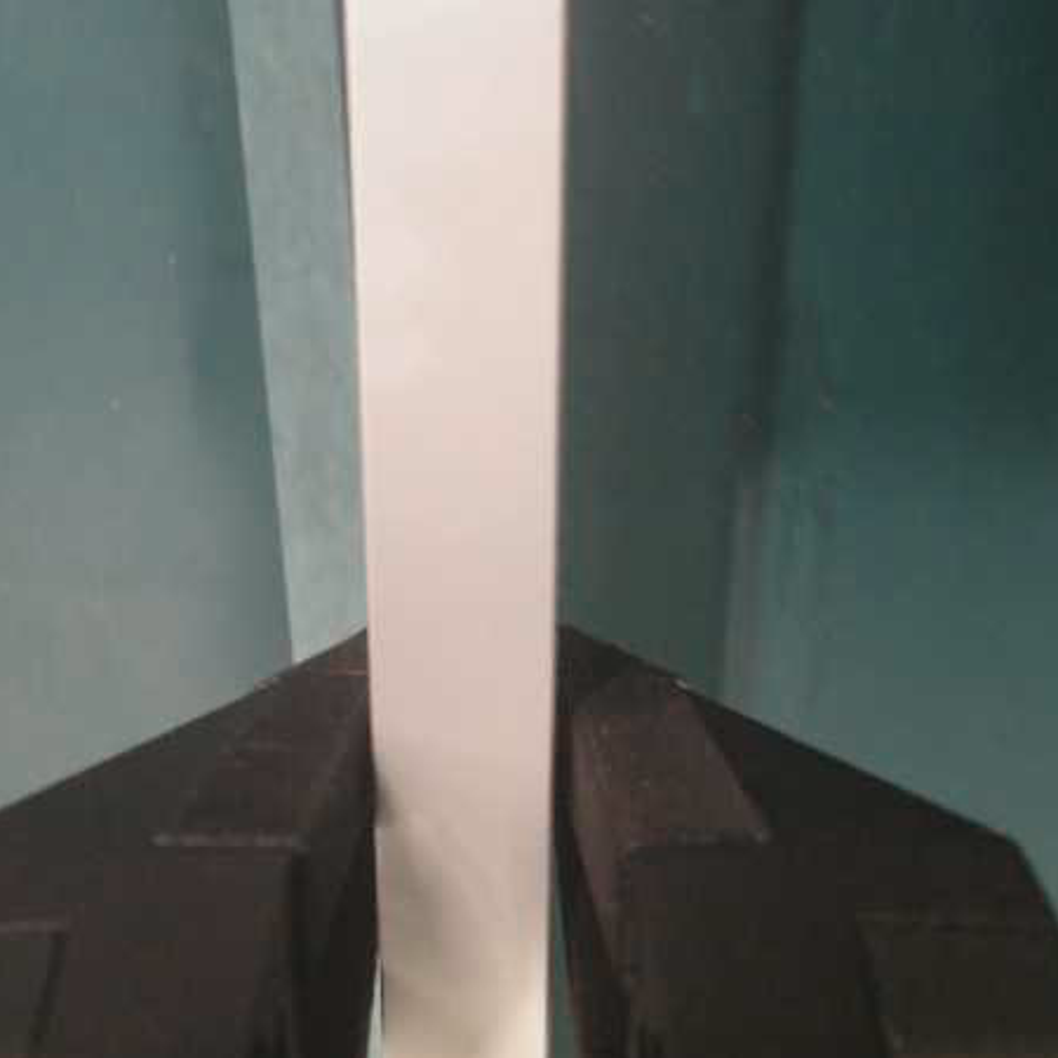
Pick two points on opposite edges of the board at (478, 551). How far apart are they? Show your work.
True span ≈ 1.4 cm
Opposite edges: (365, 551), (556, 551)
Span in the image = 556 − 365 = 191 px
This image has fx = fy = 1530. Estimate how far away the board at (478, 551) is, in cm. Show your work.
Depth = focal length × true span ÷ span in the image = 1530 × 1.4 ÷ 191 = 11.2 cm
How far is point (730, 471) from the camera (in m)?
0.189
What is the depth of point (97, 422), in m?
0.188
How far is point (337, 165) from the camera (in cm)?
17.5
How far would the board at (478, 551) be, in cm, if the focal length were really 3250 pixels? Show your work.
Depth = focal length × true span ÷ span in the image = 3250 × 1.4 ÷ 191 = 23.8 cm
